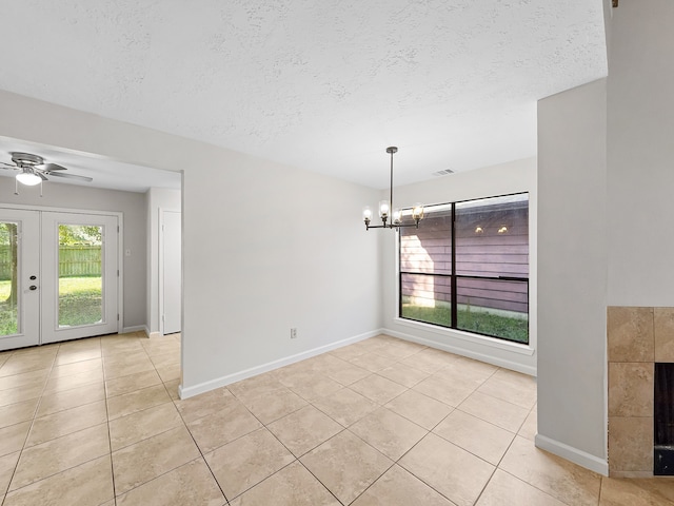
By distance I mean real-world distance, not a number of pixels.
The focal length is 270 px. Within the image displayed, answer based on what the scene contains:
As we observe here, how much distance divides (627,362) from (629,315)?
1.06 ft

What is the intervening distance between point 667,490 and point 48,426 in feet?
15.2

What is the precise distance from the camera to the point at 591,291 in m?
1.88

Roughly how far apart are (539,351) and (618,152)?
1.59 m

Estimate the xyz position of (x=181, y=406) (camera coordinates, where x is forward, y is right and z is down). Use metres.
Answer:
(2.65, -1.54, 1.52)

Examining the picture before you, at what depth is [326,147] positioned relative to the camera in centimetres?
304

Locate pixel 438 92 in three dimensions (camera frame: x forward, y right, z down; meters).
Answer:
(2.00, 0.76, -1.20)

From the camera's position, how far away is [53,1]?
4.24 feet

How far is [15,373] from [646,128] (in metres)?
6.74

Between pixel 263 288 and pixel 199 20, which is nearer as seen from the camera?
pixel 199 20

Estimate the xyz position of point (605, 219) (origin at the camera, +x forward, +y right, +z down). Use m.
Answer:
(1.83, 1.83, -0.23)

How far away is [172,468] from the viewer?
73.9 inches

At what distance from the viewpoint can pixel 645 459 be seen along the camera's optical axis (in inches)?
72.3

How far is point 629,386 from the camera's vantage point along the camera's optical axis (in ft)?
6.14

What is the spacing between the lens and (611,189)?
1979 mm

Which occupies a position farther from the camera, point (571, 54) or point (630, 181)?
point (630, 181)

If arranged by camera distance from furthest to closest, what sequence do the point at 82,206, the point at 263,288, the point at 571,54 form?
the point at 82,206
the point at 263,288
the point at 571,54

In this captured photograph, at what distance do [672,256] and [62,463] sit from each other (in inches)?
178

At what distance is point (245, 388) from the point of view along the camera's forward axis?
3.01m

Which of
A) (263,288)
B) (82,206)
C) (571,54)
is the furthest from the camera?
(82,206)

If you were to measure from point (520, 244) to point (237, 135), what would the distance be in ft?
12.3

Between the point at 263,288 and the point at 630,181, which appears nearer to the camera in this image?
the point at 630,181

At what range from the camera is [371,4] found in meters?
1.30
